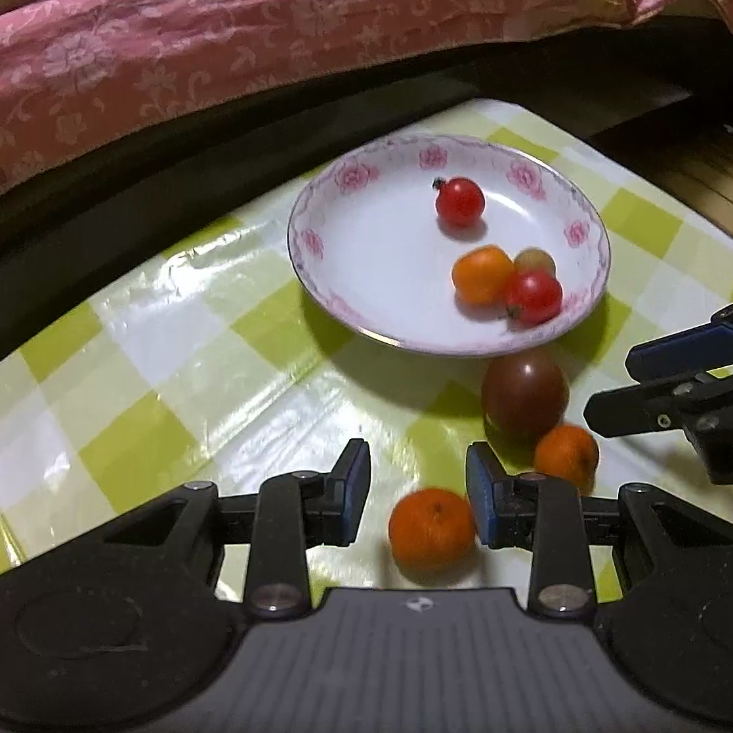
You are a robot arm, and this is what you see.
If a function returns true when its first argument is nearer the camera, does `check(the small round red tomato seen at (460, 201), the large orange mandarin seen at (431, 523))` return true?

no

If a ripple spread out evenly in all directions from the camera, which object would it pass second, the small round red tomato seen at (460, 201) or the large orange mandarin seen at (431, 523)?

the small round red tomato

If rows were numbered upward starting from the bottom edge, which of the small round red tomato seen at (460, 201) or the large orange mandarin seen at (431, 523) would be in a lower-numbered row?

the large orange mandarin

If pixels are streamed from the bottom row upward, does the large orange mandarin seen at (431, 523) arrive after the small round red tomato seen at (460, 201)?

no

